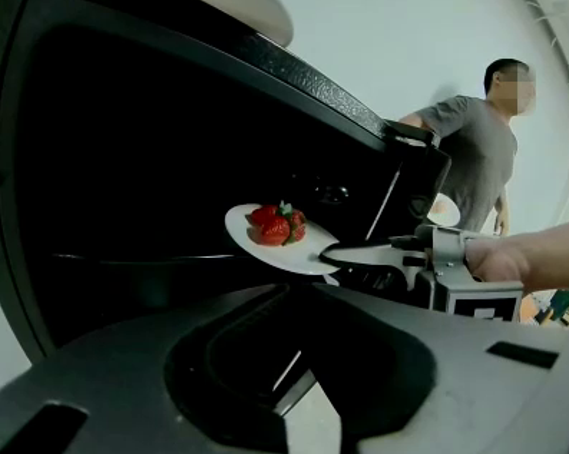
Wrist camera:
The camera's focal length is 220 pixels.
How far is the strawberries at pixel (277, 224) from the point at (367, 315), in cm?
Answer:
They're about 17.6 centimetres apart.
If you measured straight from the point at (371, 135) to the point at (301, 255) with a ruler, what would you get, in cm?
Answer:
14.9 centimetres
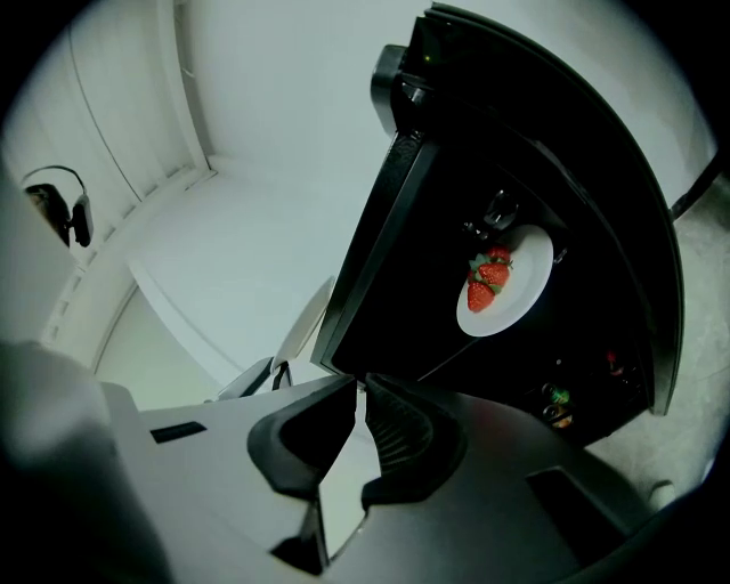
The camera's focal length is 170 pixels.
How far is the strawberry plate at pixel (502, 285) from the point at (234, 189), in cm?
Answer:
They're about 162.4 centimetres apart.
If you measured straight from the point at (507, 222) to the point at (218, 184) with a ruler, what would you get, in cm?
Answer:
182.4 centimetres
